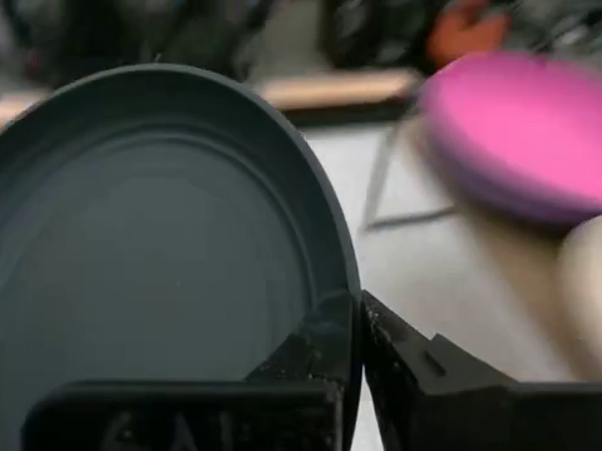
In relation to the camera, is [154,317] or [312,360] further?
[154,317]

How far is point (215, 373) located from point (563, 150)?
31.4 cm

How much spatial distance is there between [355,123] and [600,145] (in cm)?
37.0

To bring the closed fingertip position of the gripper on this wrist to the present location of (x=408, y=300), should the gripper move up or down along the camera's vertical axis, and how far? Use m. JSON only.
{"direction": "down", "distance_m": 0.057}

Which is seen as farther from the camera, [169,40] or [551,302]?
[169,40]

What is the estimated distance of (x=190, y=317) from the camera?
0.136 m

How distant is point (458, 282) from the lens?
1.416ft

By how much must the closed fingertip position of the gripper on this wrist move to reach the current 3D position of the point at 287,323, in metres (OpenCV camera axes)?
(-0.016, 0.012, 0.019)

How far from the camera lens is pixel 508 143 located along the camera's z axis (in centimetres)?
31.0

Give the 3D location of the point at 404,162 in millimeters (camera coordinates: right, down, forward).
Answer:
(147, -90, 575)

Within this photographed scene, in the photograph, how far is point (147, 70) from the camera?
6.01 inches

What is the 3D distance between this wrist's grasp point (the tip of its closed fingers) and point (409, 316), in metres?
0.315

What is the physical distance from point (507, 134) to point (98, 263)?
304 mm

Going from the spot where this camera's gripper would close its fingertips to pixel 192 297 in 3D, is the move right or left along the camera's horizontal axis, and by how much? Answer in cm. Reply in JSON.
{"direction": "left", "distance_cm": 4.9}

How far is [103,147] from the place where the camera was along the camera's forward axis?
0.163 meters

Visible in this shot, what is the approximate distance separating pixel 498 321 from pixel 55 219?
15.37 inches

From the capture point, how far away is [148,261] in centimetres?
14.6

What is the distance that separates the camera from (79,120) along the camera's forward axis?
6.39 inches

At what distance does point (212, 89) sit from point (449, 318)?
34.0 cm

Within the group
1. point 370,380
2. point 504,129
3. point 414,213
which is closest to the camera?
point 370,380

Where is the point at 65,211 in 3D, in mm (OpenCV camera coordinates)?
(-92, -6, 161)

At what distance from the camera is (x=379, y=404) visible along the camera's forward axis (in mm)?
80

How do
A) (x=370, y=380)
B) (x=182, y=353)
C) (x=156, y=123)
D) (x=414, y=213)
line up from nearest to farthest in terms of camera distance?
(x=370, y=380)
(x=182, y=353)
(x=156, y=123)
(x=414, y=213)

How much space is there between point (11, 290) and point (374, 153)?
49.9 cm

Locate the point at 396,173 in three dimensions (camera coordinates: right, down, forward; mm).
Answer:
(132, -71, 557)

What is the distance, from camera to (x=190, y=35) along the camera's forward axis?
54.0cm

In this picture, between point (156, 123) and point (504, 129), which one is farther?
point (504, 129)
